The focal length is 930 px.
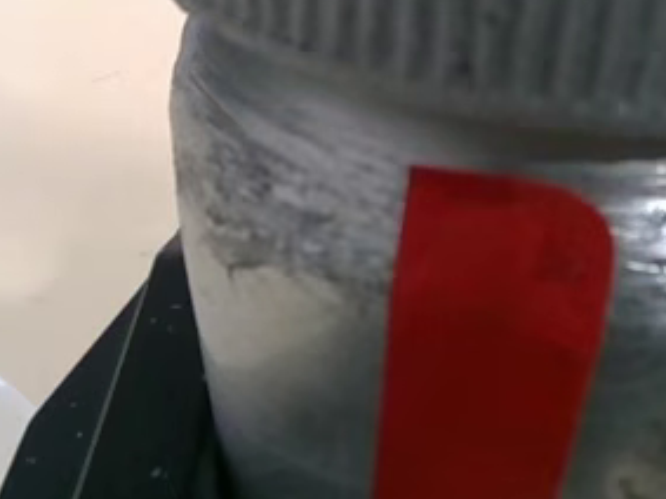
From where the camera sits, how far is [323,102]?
2.18 inches

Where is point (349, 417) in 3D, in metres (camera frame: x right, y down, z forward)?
(0.001, 0.010, 0.058)

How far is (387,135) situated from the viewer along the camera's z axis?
0.055 metres

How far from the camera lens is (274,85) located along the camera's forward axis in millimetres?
56

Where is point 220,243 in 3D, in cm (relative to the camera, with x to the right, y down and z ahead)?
(-0.7, 0.0, 5.9)

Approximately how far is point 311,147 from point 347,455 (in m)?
0.019

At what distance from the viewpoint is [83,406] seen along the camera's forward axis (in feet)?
0.216

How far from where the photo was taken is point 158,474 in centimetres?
6.0

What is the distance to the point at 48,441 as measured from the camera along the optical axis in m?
0.064

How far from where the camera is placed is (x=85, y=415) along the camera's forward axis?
0.213ft

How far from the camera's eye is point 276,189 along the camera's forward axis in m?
0.057

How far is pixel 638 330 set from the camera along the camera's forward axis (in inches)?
2.19

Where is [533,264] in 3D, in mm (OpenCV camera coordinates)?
(12, 1, 56)
